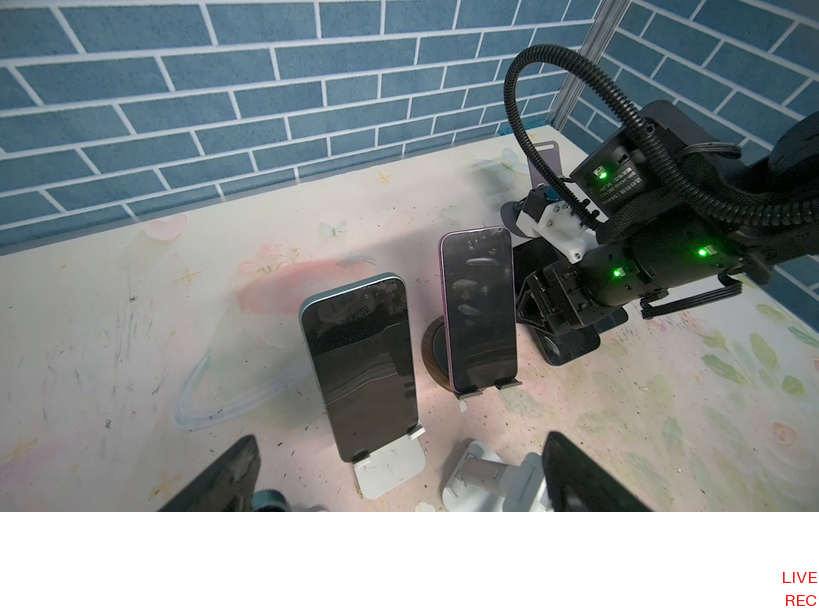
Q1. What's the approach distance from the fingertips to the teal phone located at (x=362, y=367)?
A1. 8.9 cm.

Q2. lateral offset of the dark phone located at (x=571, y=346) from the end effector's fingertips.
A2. 21.6 cm right.

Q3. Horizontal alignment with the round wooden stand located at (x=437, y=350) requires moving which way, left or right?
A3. Right.

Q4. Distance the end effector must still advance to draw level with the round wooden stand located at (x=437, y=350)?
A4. 19.5 cm.

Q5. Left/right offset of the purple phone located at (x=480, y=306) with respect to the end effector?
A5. 7.5 cm right.

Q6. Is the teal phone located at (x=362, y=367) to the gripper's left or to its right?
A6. Left.

